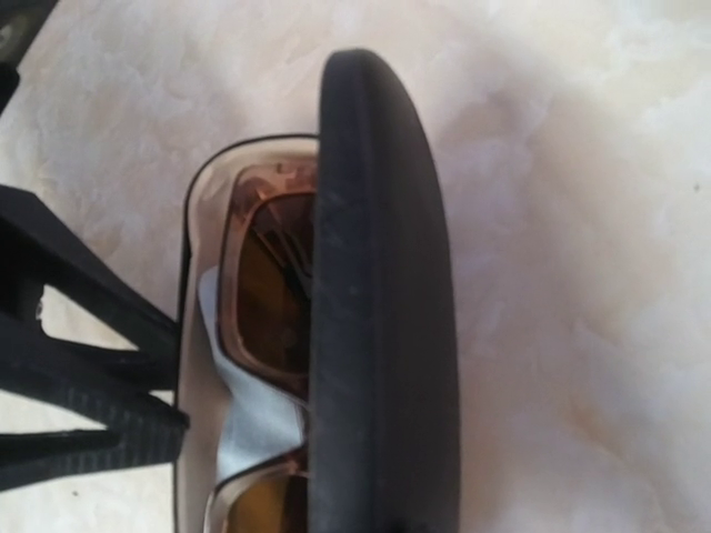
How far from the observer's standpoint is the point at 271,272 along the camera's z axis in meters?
0.143

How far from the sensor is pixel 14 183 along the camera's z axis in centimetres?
28.0

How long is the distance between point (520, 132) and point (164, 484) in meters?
0.168

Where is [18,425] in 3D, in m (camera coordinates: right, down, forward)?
(-0.157, 0.075, 0.240)

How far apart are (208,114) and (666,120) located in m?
0.163

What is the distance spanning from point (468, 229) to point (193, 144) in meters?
0.118

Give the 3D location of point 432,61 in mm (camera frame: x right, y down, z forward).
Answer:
(26, -66, 174)

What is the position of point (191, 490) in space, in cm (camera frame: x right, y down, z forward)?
(-4.1, 5.8, 13.8)

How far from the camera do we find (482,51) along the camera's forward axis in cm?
16.7

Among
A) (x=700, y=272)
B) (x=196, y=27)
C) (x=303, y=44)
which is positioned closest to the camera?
(x=700, y=272)

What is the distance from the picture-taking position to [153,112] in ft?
0.765

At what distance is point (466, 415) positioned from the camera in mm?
148

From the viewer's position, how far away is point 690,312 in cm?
12.7

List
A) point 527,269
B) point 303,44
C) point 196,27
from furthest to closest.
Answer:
1. point 196,27
2. point 303,44
3. point 527,269

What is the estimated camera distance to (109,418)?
133 mm

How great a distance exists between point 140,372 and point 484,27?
0.153 m

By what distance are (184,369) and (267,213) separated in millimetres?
45

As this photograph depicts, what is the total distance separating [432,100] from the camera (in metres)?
0.172

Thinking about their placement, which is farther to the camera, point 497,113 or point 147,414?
point 497,113

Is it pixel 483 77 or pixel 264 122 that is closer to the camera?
pixel 483 77

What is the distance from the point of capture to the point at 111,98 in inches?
9.90

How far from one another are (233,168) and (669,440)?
130 millimetres
